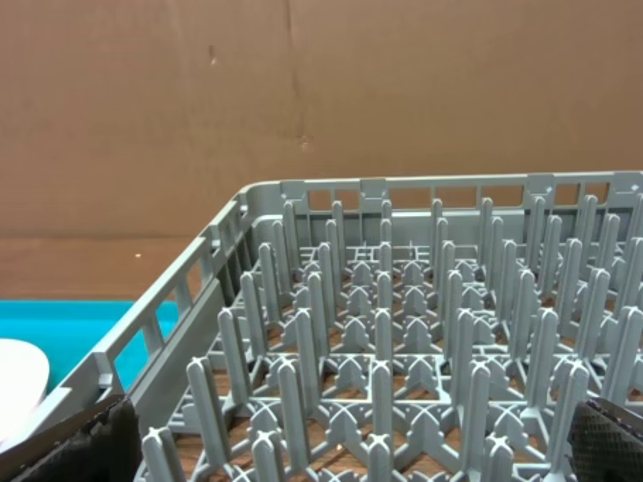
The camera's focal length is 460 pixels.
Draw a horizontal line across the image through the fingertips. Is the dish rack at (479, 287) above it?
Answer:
Yes.
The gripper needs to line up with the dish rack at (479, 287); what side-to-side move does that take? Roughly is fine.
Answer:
13cm to the right.
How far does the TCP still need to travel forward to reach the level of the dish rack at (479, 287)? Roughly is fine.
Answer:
34cm.
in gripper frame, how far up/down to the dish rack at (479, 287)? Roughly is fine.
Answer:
16cm down.
